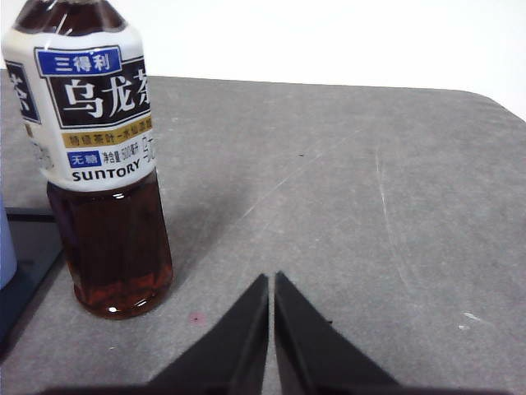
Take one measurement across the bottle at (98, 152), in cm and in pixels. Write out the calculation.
Actual span ≈ 5.8 cm
Opposite edges: (40, 170), (151, 137)
Span in the image = √((151 - 40)² + (170 - 137)²) = 116 px
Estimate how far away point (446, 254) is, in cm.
31.3
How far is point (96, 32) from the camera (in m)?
0.157
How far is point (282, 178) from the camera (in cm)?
40.7
